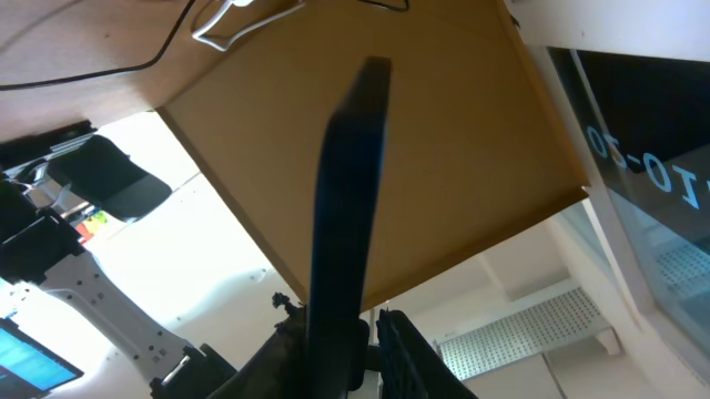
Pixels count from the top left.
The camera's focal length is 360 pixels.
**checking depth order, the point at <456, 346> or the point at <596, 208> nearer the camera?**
the point at <596, 208>

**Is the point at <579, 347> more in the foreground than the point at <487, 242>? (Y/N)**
N

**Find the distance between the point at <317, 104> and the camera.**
about 90.1 centimeters

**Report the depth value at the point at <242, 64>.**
about 87.7 centimeters

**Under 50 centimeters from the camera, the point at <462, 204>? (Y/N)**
N

